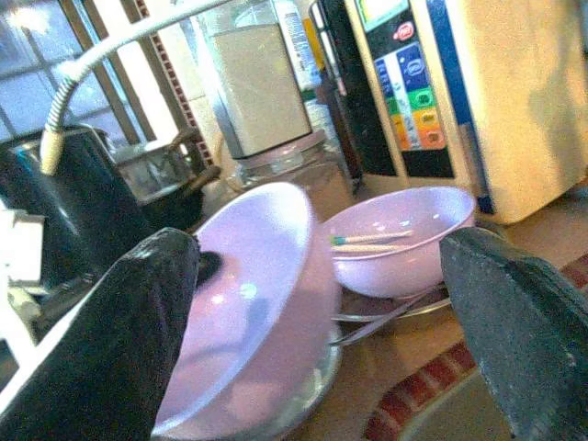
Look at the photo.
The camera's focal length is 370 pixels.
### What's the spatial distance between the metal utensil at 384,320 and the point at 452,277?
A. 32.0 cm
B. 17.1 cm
B.

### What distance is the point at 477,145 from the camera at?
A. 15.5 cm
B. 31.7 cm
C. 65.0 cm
B.

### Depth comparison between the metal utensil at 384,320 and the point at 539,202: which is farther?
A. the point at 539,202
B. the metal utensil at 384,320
A.

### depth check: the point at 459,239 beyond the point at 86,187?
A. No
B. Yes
A.

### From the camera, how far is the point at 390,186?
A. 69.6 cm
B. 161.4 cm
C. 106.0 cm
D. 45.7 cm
D.

